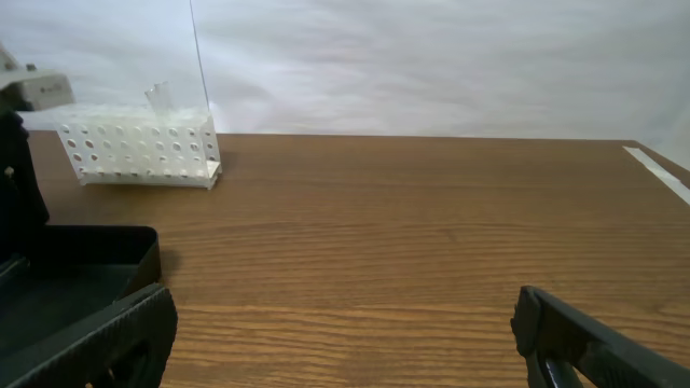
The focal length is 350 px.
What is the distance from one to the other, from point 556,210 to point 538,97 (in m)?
0.255

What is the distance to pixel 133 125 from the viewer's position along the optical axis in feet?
1.410

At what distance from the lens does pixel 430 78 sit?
0.588 meters

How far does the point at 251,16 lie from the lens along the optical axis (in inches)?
20.96

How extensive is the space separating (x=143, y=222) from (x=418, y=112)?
1.501 ft

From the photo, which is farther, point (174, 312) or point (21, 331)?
point (21, 331)

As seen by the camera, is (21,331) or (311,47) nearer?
(21,331)

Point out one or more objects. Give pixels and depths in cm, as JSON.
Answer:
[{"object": "rack", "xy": [141, 151], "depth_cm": 44.5}, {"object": "tray", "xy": [74, 268], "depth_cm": 33.8}]

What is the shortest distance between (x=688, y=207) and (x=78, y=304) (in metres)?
0.717

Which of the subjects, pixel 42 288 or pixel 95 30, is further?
pixel 95 30

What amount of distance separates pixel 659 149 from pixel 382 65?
555mm

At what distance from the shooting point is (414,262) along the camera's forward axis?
1.198 ft

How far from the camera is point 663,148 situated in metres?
0.661

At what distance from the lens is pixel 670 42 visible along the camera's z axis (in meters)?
0.567

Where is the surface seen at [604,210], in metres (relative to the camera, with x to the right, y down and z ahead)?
(0.342, 0.017, 0.458)

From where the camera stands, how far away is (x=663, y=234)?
0.420m

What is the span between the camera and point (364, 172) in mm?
523

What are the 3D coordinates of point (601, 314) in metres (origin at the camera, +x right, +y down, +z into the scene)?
(0.231, 0.105, 0.314)
